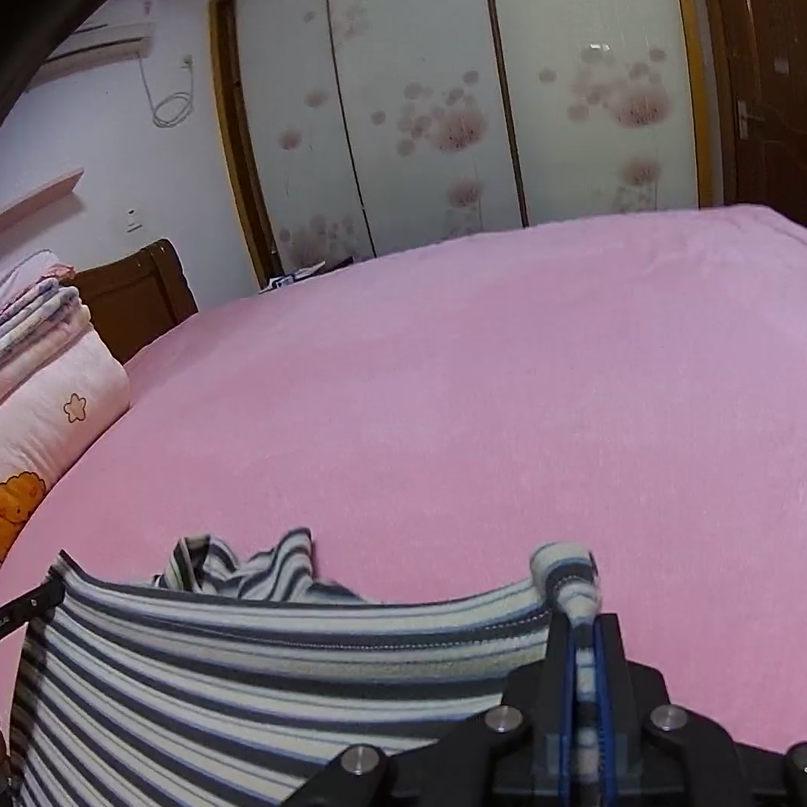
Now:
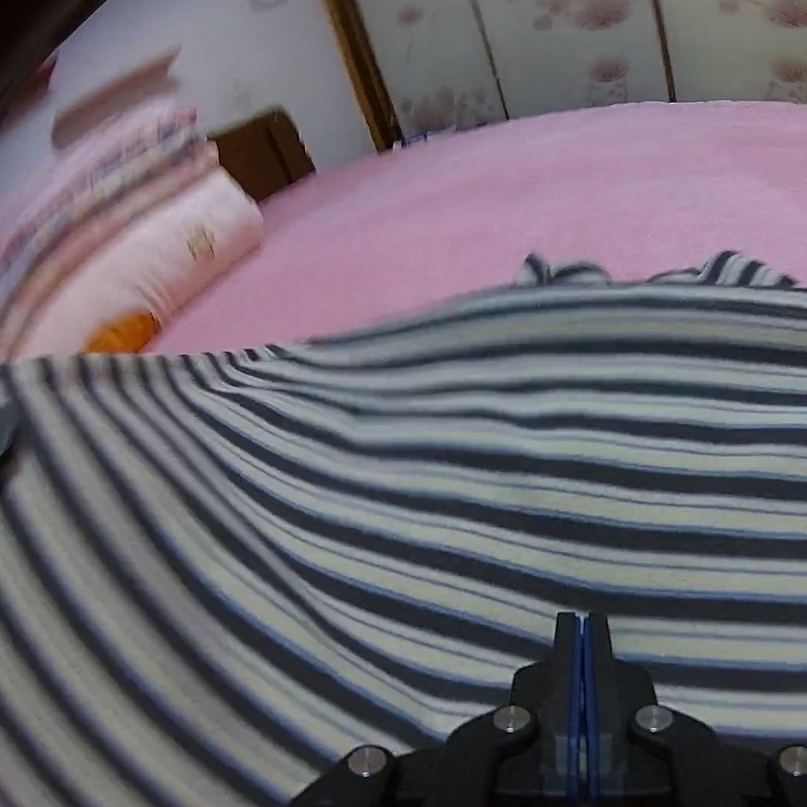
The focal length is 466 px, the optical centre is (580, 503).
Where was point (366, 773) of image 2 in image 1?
on the gripper
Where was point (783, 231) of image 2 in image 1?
[406, 459]
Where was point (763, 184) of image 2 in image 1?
[452, 374]
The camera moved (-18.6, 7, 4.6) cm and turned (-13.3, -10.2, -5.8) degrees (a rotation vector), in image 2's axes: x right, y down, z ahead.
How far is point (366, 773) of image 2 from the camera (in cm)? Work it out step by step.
Same point in image 1: it moves with the camera, so can't triangulate
Depth by eye ≈ 6.0 cm
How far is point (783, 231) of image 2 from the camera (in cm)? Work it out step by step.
Same point in image 1: (406, 459)
Lens distortion: too large to triangulate
Depth by eye ≈ 24.1 cm
